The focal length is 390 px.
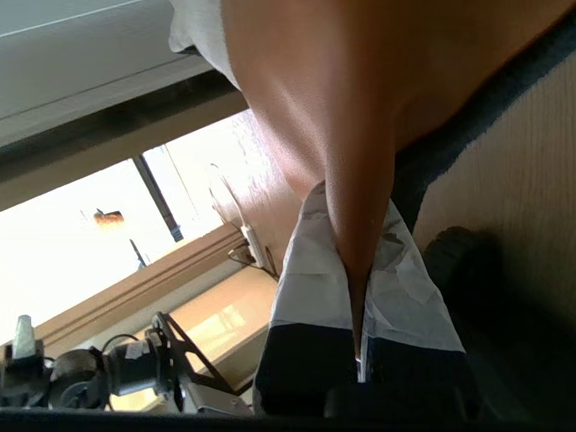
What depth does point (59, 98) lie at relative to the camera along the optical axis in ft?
1.812

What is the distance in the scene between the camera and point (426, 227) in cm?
67.1

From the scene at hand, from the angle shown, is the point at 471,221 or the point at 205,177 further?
the point at 205,177

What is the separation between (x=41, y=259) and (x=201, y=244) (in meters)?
1.686

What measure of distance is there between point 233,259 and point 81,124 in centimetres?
132.3

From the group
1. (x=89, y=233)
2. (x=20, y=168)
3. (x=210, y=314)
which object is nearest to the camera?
(x=20, y=168)

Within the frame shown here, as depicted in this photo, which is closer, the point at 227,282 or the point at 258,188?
the point at 258,188

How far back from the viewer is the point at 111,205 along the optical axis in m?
3.231

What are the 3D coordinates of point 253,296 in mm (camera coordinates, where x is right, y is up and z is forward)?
(-157, -374, 1822)

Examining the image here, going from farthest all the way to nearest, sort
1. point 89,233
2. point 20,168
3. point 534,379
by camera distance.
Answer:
point 89,233 → point 20,168 → point 534,379

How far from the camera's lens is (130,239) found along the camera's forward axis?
3316 mm

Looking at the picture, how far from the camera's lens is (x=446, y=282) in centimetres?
56.1

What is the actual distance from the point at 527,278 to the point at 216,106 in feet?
2.051

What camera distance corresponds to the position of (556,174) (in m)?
0.428

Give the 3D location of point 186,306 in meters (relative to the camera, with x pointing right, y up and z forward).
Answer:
(-0.481, -0.430, 1.875)

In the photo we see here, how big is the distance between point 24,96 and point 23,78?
0.022 meters

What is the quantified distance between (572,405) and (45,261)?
3300 millimetres

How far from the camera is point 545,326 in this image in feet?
1.782

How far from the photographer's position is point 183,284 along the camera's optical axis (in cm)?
190.2

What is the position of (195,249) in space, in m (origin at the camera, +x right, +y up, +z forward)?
(-0.458, -0.167, 1.976)

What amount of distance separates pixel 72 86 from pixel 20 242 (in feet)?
9.296

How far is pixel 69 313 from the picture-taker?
168.7 centimetres

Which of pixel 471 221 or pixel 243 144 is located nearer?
pixel 471 221
